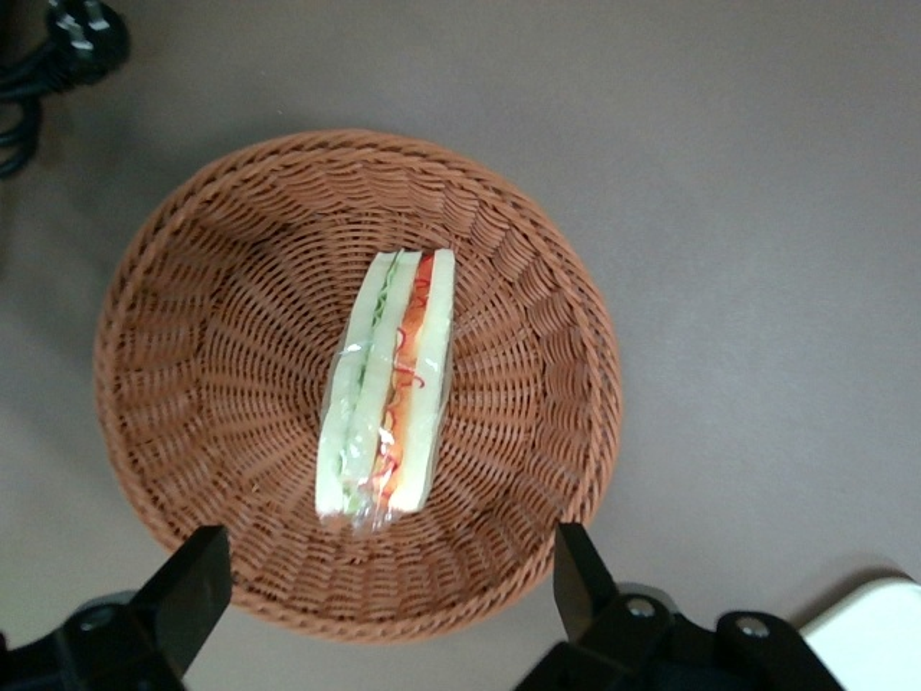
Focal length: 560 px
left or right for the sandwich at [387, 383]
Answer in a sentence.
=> To center on the sandwich at [387, 383], the arm must translate left.
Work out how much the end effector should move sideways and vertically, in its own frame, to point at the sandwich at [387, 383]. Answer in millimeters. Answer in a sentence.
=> The alignment correction needed for the sandwich at [387, 383] in the tool frame is 23 millimeters left and 22 millimeters up.
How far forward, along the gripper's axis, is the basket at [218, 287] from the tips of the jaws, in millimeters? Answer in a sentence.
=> The axial distance from the jaws to the basket at [218, 287] is 189 millimeters.
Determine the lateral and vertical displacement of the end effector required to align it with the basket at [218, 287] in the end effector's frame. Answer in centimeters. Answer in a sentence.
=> To line the gripper up with the basket at [218, 287] in its own frame, it should move 13.7 centimeters left and 6.2 centimeters up.
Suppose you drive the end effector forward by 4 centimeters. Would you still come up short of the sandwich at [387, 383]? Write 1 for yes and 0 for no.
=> 1
